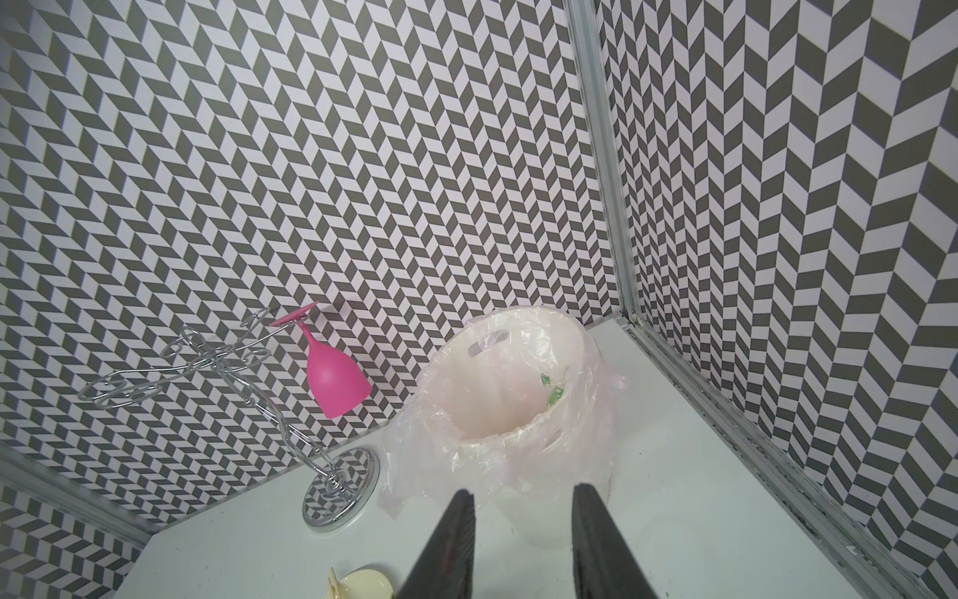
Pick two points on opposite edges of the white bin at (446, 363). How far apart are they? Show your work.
True span ≈ 20.8 cm
Edge pixels: (489, 502), (526, 307)
Span in pixels = √((526 - 489)² + (502 - 307)²) = 198 px
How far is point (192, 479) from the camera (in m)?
0.702
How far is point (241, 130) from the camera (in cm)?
46.0
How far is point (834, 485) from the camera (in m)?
0.365
